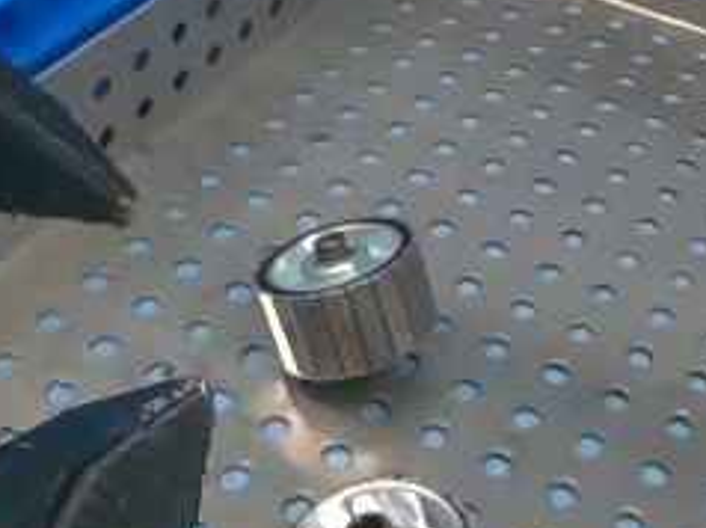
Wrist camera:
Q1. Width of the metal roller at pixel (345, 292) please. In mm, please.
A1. 35 mm

